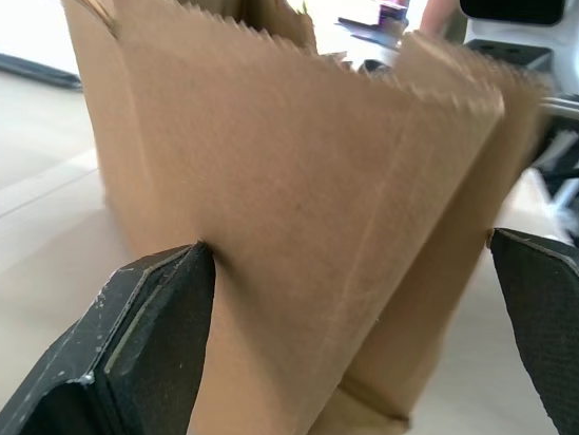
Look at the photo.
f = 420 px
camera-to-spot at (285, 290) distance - 83 millimetres
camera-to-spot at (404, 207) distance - 63 millimetres
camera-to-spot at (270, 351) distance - 91 millimetres
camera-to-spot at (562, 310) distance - 69 millimetres
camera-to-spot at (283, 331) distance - 85 millimetres
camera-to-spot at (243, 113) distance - 77 millimetres
